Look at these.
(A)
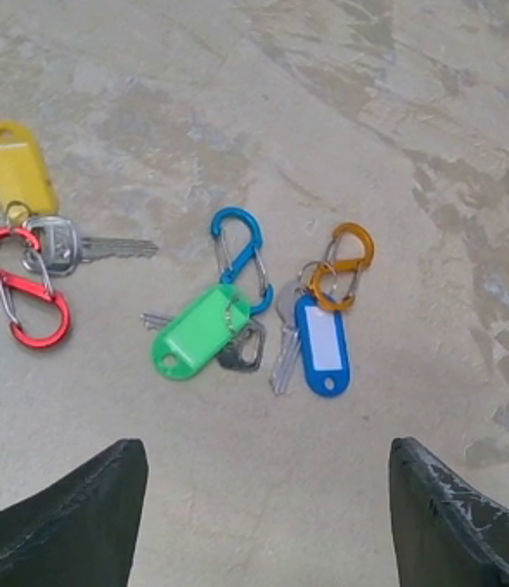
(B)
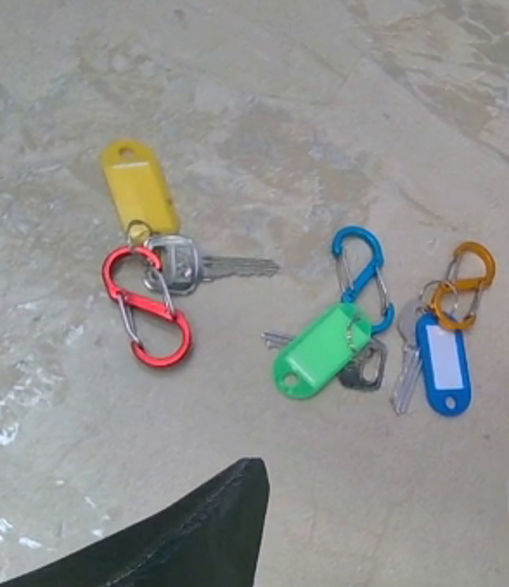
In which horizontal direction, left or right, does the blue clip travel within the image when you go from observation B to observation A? left
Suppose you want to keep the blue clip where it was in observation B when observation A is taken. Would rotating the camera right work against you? yes
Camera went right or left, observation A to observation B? left
